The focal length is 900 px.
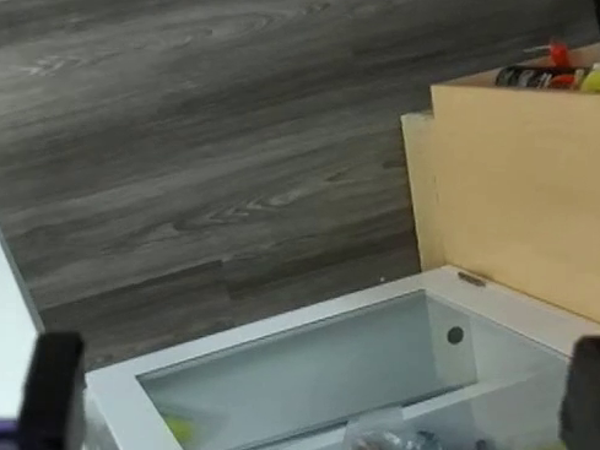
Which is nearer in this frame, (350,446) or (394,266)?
(350,446)

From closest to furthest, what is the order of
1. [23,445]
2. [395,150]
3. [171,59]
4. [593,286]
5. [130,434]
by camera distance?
[23,445]
[130,434]
[593,286]
[171,59]
[395,150]

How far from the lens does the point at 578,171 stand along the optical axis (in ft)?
3.949

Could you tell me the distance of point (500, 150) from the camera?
1.346 metres

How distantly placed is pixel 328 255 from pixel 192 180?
283 millimetres

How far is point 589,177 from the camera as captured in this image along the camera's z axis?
1186 mm

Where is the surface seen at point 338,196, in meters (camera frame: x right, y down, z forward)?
(0.060, -0.047, 1.564)

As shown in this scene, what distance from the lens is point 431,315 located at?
1494 millimetres

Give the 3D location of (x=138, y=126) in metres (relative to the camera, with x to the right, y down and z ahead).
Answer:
(-0.255, -0.155, 1.403)

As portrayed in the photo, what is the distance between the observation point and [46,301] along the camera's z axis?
139.4cm

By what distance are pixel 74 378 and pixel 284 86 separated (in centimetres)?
137.7

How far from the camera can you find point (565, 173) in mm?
1225

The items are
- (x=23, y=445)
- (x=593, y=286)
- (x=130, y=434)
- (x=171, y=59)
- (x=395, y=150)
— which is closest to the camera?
(x=23, y=445)

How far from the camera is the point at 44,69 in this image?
1.331 metres

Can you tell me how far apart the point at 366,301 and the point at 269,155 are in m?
0.285

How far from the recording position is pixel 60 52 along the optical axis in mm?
1336

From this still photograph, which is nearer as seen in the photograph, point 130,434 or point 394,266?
point 130,434

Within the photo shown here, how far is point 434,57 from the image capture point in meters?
1.585

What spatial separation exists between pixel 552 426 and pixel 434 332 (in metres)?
0.314

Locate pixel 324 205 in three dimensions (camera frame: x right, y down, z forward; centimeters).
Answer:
(3.7, -3.2, 155.7)

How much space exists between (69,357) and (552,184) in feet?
3.865

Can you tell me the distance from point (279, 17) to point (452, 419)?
0.684 m

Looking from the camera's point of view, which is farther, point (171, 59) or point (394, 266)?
point (394, 266)
